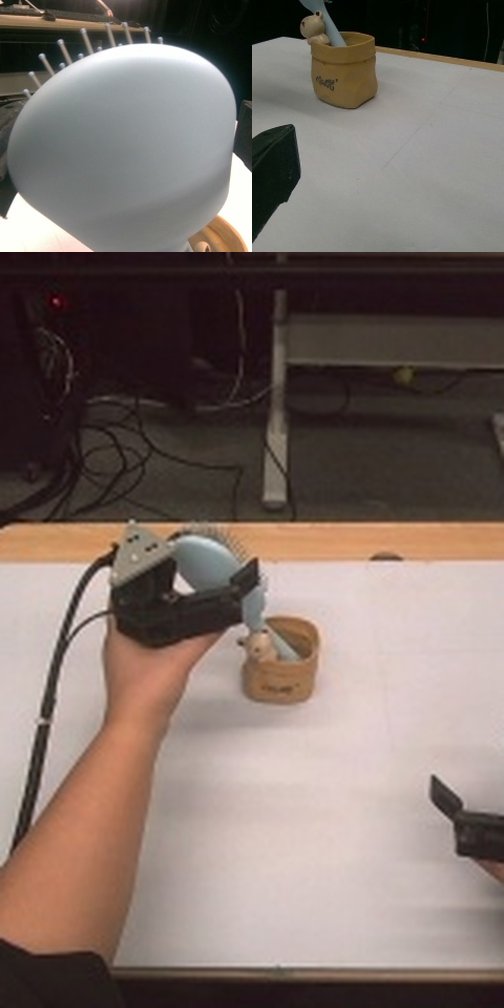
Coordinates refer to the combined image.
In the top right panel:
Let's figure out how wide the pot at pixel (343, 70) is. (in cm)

~7.8 cm

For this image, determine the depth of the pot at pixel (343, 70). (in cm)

~25.5 cm

